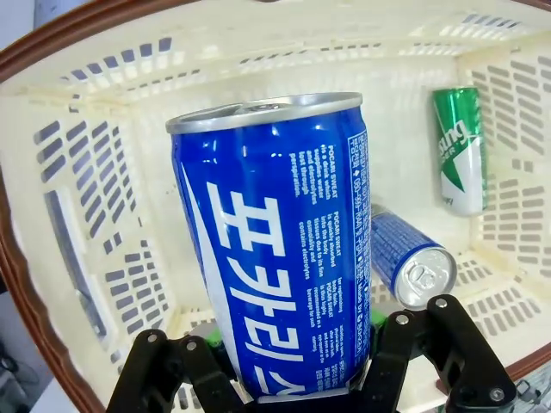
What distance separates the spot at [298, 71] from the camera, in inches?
11.2 inches.
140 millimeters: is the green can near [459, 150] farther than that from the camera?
Yes.
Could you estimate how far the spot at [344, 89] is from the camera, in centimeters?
29.0 centimeters.
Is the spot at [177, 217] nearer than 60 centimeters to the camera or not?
Yes.
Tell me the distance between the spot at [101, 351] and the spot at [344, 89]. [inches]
12.1 inches.
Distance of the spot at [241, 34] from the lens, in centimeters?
15.8 centimeters.
